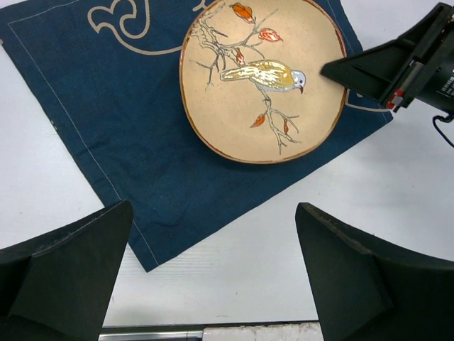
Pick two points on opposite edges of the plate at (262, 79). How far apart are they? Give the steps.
Real size ~ 17.9 cm
Edges: (180, 81), (331, 81)
Size in pixels = 331 - 180 = 151 px
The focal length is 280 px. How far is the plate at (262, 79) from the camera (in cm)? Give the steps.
Depth = focal length * real size / size in pixels = 280 * 17.9 / 151 = 33.2 cm
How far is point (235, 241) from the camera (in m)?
0.392
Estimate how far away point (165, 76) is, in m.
0.369
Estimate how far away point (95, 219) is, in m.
0.111
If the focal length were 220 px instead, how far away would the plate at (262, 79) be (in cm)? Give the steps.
Depth = focal length * real size / size in pixels = 220 * 17.9 / 151 = 26.1 cm
